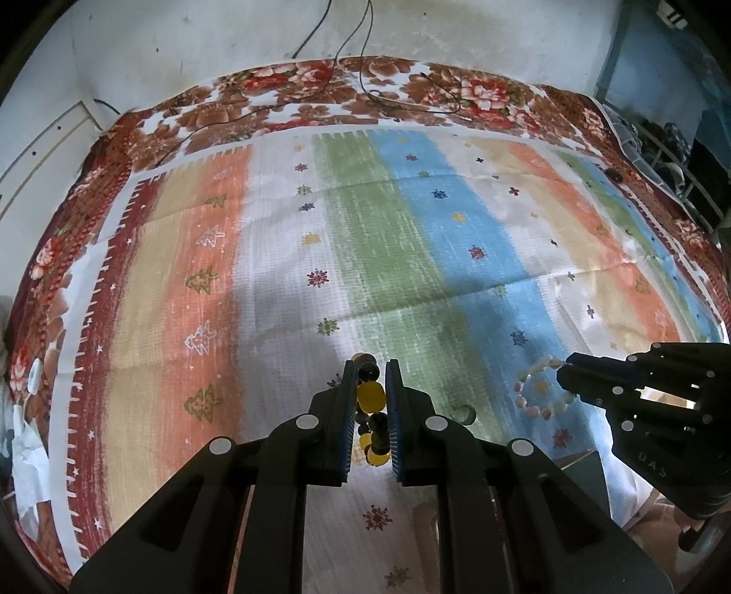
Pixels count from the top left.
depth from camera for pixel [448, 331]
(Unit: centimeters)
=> ~26.9 centimeters
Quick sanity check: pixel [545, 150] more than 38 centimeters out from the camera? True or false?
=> True
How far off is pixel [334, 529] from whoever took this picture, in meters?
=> ~0.163 meters
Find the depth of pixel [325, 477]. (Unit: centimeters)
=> ~6.6 centimeters
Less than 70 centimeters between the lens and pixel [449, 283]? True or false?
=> True
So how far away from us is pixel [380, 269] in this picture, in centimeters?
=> ~30.3 centimeters
